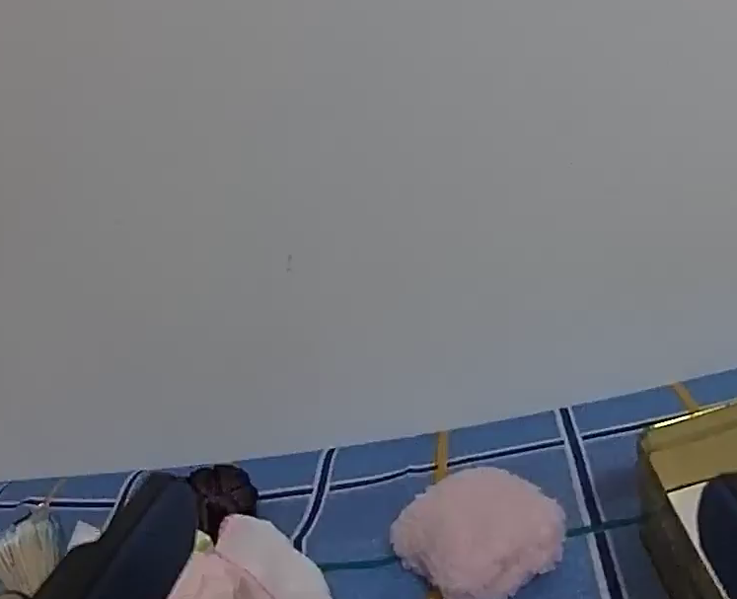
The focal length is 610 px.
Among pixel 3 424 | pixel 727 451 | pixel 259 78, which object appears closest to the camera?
pixel 727 451

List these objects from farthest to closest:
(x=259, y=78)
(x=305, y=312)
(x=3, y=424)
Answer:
(x=3, y=424), (x=305, y=312), (x=259, y=78)

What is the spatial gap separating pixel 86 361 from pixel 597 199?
0.371 metres

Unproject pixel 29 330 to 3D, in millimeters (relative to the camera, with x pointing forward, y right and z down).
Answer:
(417, -265, 23)

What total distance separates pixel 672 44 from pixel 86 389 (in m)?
0.461

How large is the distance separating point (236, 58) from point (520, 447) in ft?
0.961

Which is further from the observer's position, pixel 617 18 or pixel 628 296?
pixel 628 296

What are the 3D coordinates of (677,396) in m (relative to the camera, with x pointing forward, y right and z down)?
(0.355, 0.201, 0.064)

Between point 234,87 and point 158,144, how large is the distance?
0.201ft

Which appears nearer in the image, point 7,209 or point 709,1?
point 709,1

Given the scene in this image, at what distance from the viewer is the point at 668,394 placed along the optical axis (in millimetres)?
360

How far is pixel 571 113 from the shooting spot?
1.020 feet

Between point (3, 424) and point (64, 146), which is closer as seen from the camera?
point (64, 146)

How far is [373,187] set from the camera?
13.53 inches

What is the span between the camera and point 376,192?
1.130ft

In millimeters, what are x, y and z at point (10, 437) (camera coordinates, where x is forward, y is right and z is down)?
(464, -325, 121)

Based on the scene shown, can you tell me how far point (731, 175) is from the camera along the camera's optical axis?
304 millimetres

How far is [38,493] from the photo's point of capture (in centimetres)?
45.6

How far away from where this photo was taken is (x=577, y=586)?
0.260 meters

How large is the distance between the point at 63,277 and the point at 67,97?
0.126 metres

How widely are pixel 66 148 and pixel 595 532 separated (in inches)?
15.66

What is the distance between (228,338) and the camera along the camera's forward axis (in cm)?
39.5

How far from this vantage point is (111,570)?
0.255ft
